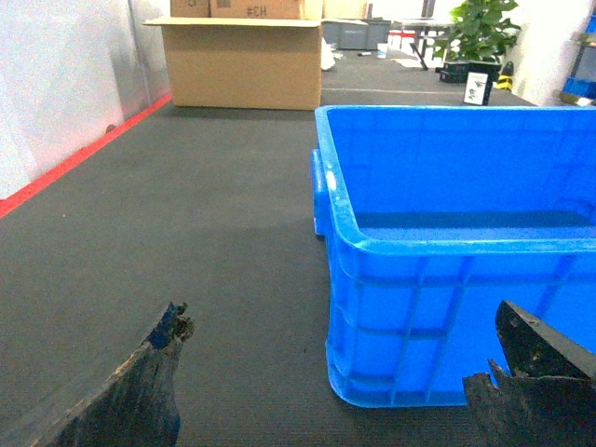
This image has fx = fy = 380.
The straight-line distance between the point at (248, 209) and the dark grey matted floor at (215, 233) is 8.6 centimeters.
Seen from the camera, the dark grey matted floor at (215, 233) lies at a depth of 55.4 centimeters.
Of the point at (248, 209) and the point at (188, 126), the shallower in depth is the point at (248, 209).
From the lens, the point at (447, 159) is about 53.3 centimeters away.
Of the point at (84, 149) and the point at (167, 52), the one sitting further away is the point at (167, 52).
